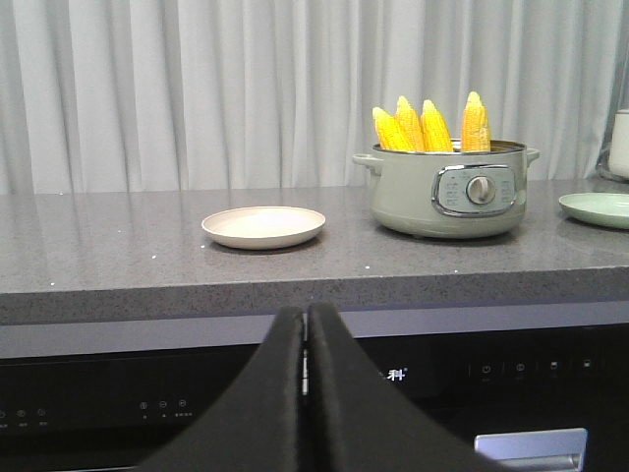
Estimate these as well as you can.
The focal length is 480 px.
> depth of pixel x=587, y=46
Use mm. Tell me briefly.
Approximately 1180 mm.
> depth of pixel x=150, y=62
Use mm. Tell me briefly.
Approximately 1108 mm.
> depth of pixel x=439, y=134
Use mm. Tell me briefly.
Approximately 841 mm.
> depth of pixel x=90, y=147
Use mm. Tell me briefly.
Approximately 1146 mm.
